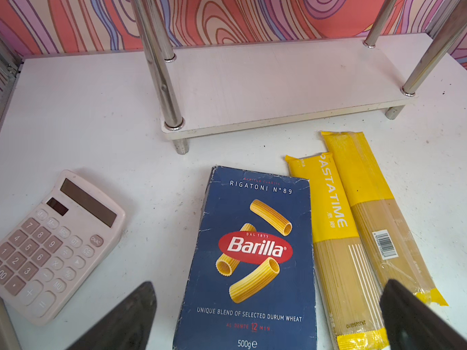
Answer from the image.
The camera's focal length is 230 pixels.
In an image editor, if I drag the calculator horizontally until it overlaps the gripper, which direction, left or right, do I drag? Right
Viewed in portrait after an anticlockwise quarter-turn, does the calculator lie toward the top or bottom? Bottom
